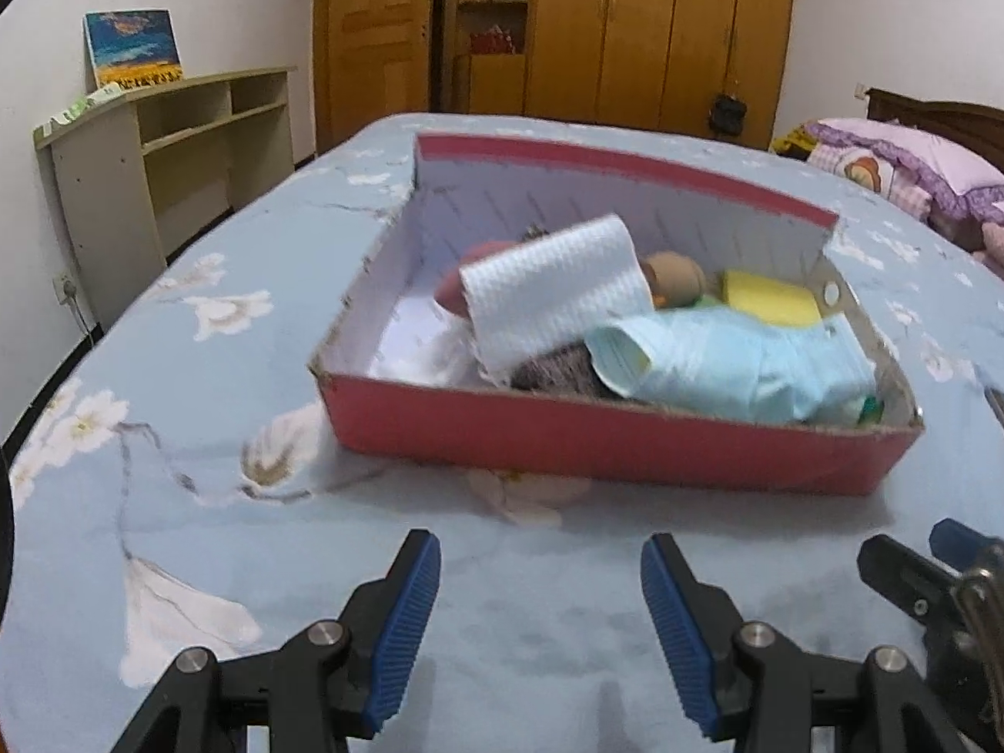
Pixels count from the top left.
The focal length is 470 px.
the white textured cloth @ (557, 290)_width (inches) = 1.8
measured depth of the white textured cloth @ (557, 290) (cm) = 18.8
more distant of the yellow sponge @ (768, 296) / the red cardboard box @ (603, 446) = yellow sponge
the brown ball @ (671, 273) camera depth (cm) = 24.9
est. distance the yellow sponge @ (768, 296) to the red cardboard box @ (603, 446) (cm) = 17.5
